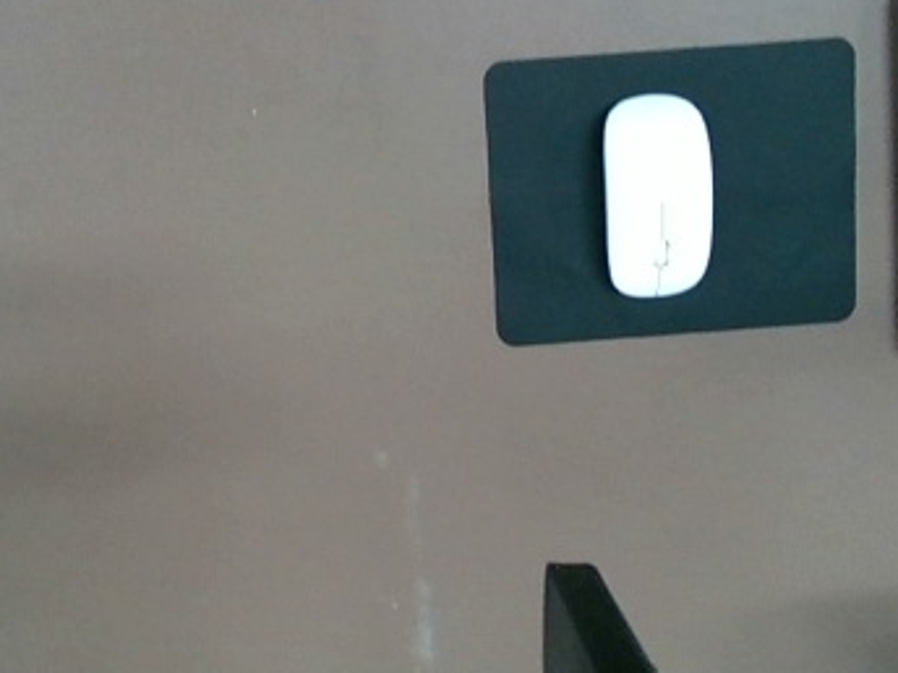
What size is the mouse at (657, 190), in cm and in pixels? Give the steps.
Actual size ≈ 11.4 cm
Edges: (657, 95), (657, 296)
Size in the image = 296 − 95 = 201 px
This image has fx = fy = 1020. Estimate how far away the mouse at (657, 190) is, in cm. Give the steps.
Depth = focal length × actual size / size in the image = 1020 × 11.4 / 201 = 57.9 cm
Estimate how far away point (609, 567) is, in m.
0.600
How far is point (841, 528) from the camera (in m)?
0.597
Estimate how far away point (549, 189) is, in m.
0.569
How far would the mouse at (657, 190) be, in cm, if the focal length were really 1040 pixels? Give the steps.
Depth = focal length × actual size / size in the image = 1040 × 11.4 / 201 = 59.0 cm
